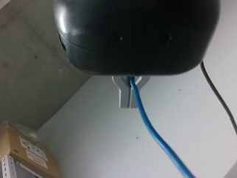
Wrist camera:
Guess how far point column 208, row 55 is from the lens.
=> approximately 1.49 m
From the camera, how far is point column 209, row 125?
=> approximately 1.11 m
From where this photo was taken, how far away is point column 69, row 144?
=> approximately 1.73 m
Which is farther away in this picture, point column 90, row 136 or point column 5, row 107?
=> point column 5, row 107
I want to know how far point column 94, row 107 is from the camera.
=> approximately 1.91 m
